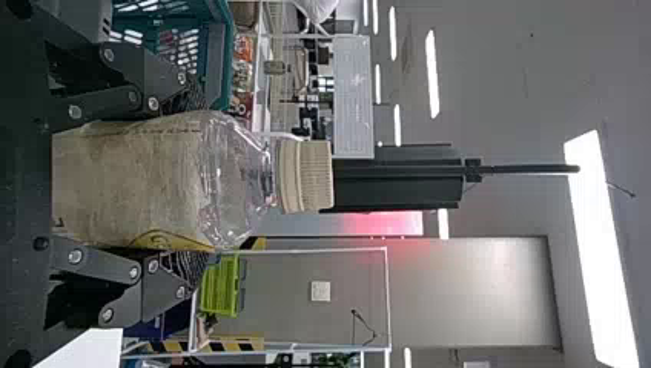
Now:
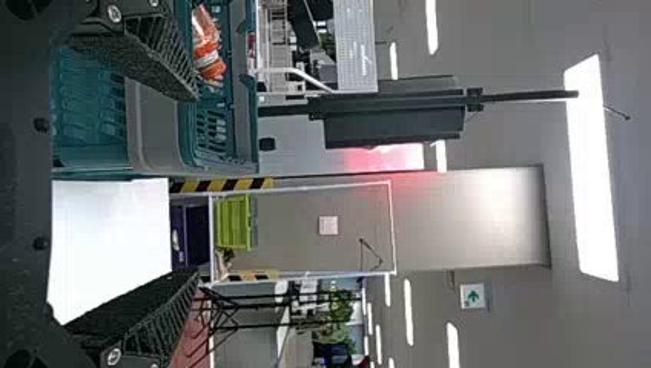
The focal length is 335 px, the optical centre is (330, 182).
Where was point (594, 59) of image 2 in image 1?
[593, 134]
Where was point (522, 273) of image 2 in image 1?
[531, 355]
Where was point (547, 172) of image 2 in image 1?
[552, 245]
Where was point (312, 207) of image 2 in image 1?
[304, 271]
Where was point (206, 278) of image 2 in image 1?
[184, 345]
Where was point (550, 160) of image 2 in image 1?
[555, 232]
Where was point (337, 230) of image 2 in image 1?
[329, 297]
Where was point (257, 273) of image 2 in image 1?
[240, 341]
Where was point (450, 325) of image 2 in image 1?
out of view
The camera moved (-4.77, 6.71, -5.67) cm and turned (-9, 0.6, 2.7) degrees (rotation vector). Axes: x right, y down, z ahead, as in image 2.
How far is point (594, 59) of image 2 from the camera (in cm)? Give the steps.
Match in image 1: (593, 134)
Lens distortion: small
Without the rotation = (593, 134) rotated by (9, -0.6, -2.7) degrees = (594, 66)
Disparity in y = 66 − 59 = 7 px, too small to triangulate
Estimated depth ≈ 182.8 cm
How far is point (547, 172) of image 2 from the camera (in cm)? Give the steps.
Match in image 1: (552, 245)
Lens distortion: small
Without the rotation = (552, 245) rotated by (9, -0.6, -2.7) degrees = (545, 181)
Disparity in y = 181 − 172 = 9 px, too small to triangulate
Estimated depth ≈ 231.3 cm
